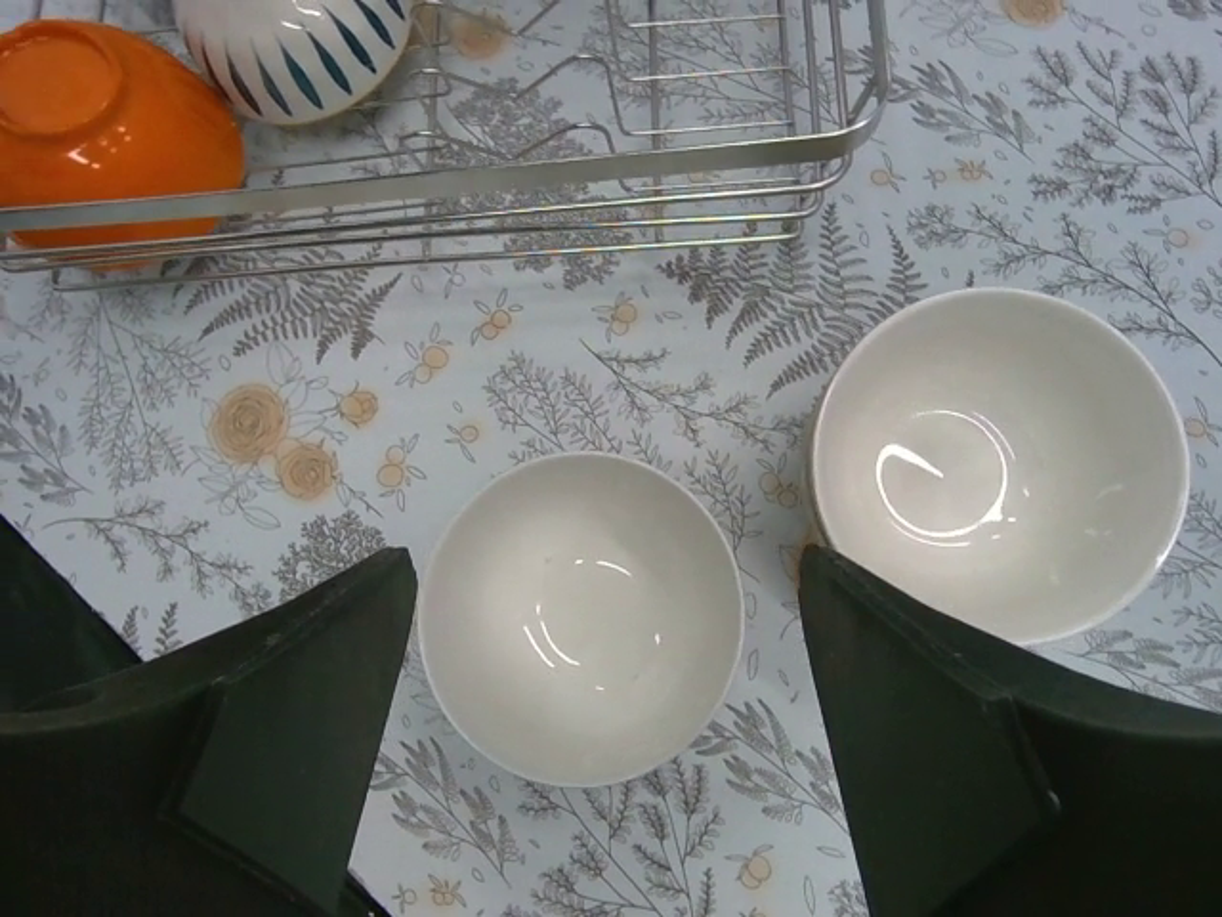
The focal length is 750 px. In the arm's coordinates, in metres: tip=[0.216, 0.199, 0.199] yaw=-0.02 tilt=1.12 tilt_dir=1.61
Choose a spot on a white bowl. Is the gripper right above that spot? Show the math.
White bowl: pixel (579, 606)
Where the gripper would land: (657, 614)
Gap right in the picture ≈ -0.034 m
Gap up in the picture ≈ 0.003 m
Picture right, in the arm's axes = (cos(yaw), sin(yaw)) = (cos(-0.02), sin(-0.02)) = (1.000, -0.020)
Picture up, in the arm's axes = (-sin(yaw), cos(yaw)) = (0.020, 1.000)
Move = gap right · picture right + gap up · picture up = -0.034 · (1.000, -0.020) + 0.003 · (0.020, 1.000) = (-0.034, 0.004) m
New position = tip + move = (0.216, 0.199) + (-0.034, 0.004) = (0.182, 0.203) m
Distance to move = √((-0.034)² + 0.004²) = 0.034 m
Lined up (within 0.02 m)? 0.034 ≥ 0.02, so no
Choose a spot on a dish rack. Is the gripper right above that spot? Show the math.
Dish rack: pixel (583, 132)
Where the gripper would land: (657, 614)
Gap right in the picture ≈ -0.035 m
Gap up in the picture ≈ 0.241 m
Picture right, in the arm's axes = (cos(yaw), sin(yaw)) = (cos(-0.02), sin(-0.02)) = (1.000, -0.020)
Picture up, in the arm's axes = (-sin(yaw), cos(yaw)) = (0.020, 1.000)
Move = gap right · picture right + gap up · picture up = -0.035 · (1.000, -0.020) + 0.241 · (0.020, 1.000) = (-0.030, 0.242) m
New position = tip + move = (0.216, 0.199) + (-0.030, 0.242) = (0.186, 0.441) m
Distance to move = √((-0.030)² + 0.242²) = 0.244 m
Lined up (within 0.02 m)? 0.244 ≥ 0.02, so no
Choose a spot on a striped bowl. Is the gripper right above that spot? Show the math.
Striped bowl: pixel (294, 62)
Where the gripper would land: (657, 614)
Gap right in the picture ≈ -0.157 m
Gap up in the picture ≈ 0.241 m
Picture right, in the arm's axes = (cos(yaw), sin(yaw)) = (cos(-0.02), sin(-0.02)) = (1.000, -0.020)
Picture up, in the arm's axes = (-sin(yaw), cos(yaw)) = (0.020, 1.000)
Move = gap right · picture right + gap up · picture up = -0.157 · (1.000, -0.020) + 0.241 · (0.020, 1.000) = (-0.152, 0.244) m
New position = tip + move = (0.216, 0.199) + (-0.152, 0.244) = (0.064, 0.443) m
Distance to move = √((-0.152)² + 0.244²) = 0.287 m
Lined up (within 0.02 m)? 0.287 ≥ 0.02, so no
